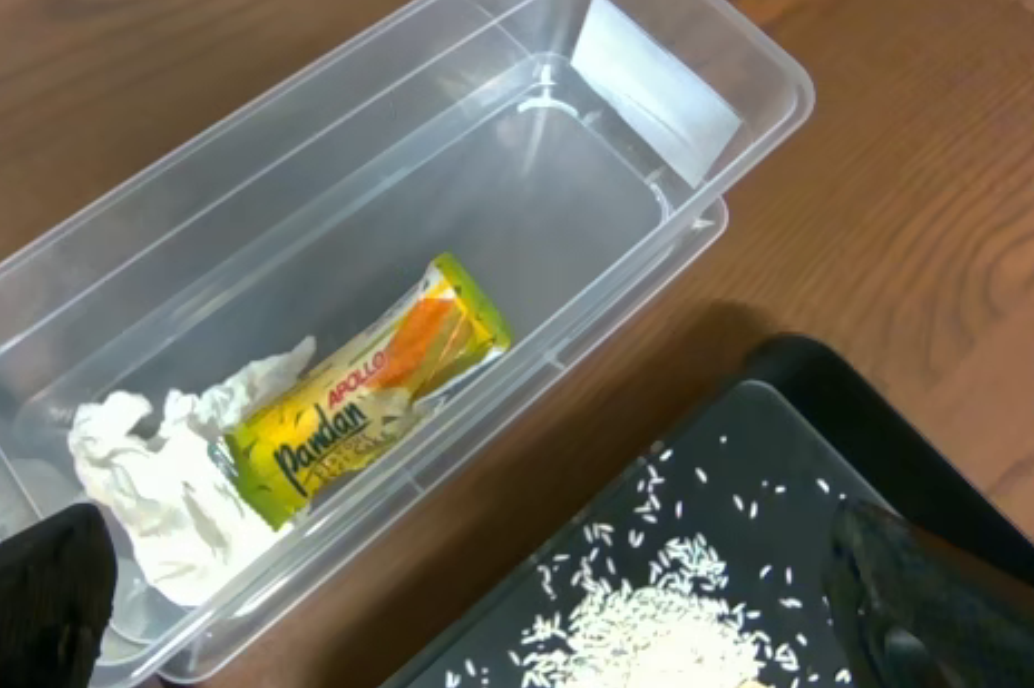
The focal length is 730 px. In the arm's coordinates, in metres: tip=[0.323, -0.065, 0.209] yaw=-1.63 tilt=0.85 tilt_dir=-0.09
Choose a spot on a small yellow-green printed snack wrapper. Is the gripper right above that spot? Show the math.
Small yellow-green printed snack wrapper: at (339, 419)
Spot straight below the gripper: (441, 611)
Error right in the picture ≈ -0.042 m
Error up in the picture ≈ 0.073 m
Picture right, in the arm's axes = (cos(yaw), sin(yaw)) = (cos(-1.63), sin(-1.63)) = (-0.059, -0.998)
Picture up, in the arm's axes = (-sin(yaw), cos(yaw)) = (0.998, -0.059)
Move = error right × picture right + error up × picture up = -0.042 × (-0.059, -0.998) + 0.073 × (0.998, -0.059) = (0.075, 0.038) m
Target = tip + move = (0.323, -0.065) + (0.075, 0.038) = (0.398, -0.027) m
Distance to move = √(0.075² + 0.038²) = 0.084 m
Lined up (within 0.02 m)? 0.084 ≥ 0.02, so no
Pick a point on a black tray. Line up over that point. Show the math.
Black tray: at (801, 430)
Spot straight below the gripper: (441, 611)
Error right in the picture ≈ 0.162 m
Error up in the picture ≈ 0.076 m
Picture right, in the arm's axes = (cos(yaw), sin(yaw)) = (cos(-1.63), sin(-1.63)) = (-0.059, -0.998)
Picture up, in the arm's axes = (-sin(yaw), cos(yaw)) = (0.998, -0.059)
Move = error right × picture right + error up × picture up = 0.162 × (-0.059, -0.998) + 0.076 × (0.998, -0.059) = (0.066, -0.166) m
Target = tip + move = (0.323, -0.065) + (0.066, -0.166) = (0.389, -0.231) m
Distance to move = √(0.066² + (-0.166)²) = 0.179 m
Already lined up (within 0.02 m)? 0.179 ≥ 0.02, so no
